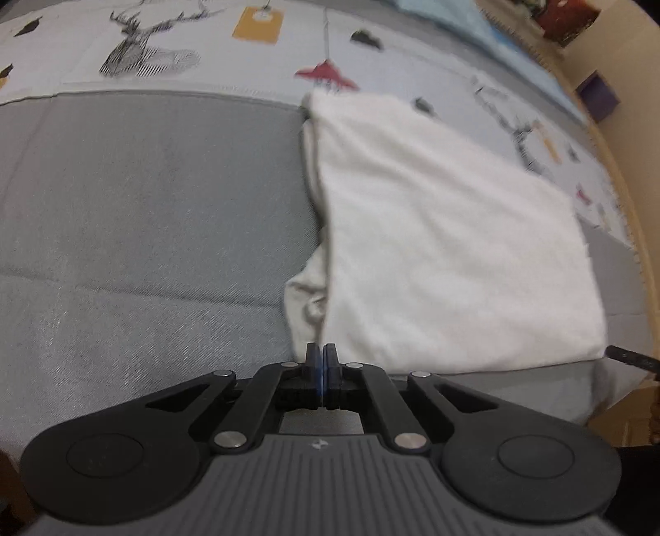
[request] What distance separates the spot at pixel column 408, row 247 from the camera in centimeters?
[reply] 25.3
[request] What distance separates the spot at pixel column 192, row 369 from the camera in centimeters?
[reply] 17.9
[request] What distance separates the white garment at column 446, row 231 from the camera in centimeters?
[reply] 27.3
